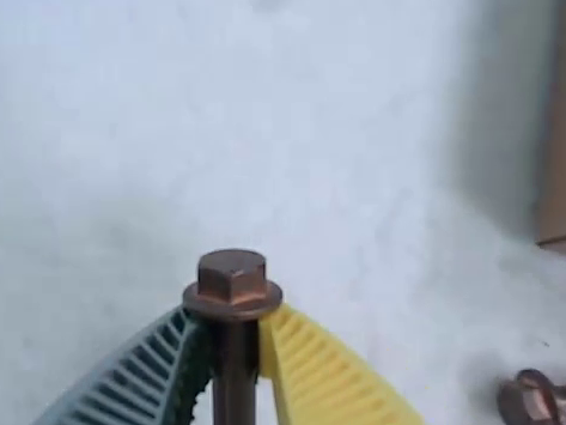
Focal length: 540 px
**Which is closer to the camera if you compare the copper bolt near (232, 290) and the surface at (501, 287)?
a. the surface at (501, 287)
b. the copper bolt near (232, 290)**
b

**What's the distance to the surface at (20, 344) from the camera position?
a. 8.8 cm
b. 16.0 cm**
b

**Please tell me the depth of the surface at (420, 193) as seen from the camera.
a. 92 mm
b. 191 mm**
b

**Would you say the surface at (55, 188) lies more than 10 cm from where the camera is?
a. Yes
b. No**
a

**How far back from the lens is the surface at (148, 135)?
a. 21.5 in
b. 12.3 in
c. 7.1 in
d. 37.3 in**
c

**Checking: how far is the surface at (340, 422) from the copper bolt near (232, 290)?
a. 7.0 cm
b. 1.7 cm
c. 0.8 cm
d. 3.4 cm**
d

